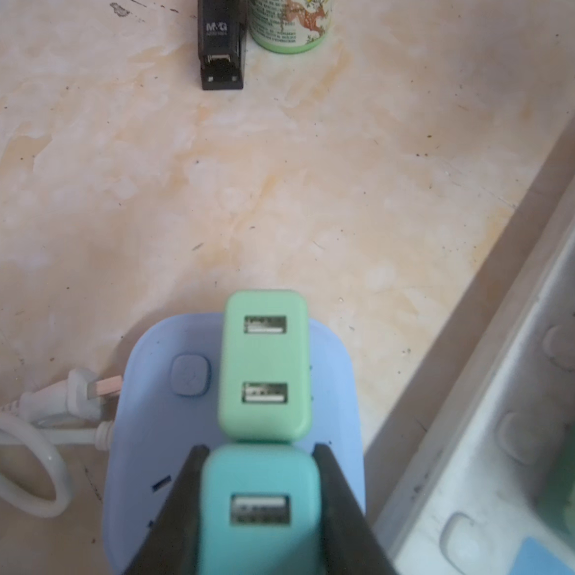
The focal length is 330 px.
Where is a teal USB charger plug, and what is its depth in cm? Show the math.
Pixel: (260, 484)
Endpoints: (200, 509), (320, 509)
Apparent size = 320 − 200 = 120 px
True size ≈ 2.6 cm
Distance from the camera = focal length × true size ÷ apparent size = 330 × 2.6 ÷ 120 = 7.2 cm
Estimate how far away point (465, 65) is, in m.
0.238
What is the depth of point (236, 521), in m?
0.070
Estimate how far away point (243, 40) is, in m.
0.234
